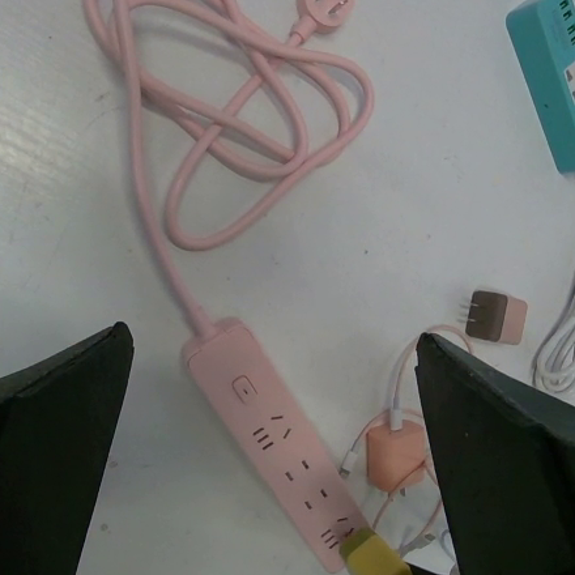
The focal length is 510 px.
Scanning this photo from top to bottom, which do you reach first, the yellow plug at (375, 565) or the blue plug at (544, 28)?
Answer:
The blue plug
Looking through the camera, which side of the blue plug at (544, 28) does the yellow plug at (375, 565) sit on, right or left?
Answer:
Left
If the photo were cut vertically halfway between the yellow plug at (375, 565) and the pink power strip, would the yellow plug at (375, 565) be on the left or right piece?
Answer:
Right
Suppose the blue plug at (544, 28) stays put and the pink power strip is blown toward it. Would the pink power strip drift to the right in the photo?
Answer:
Yes
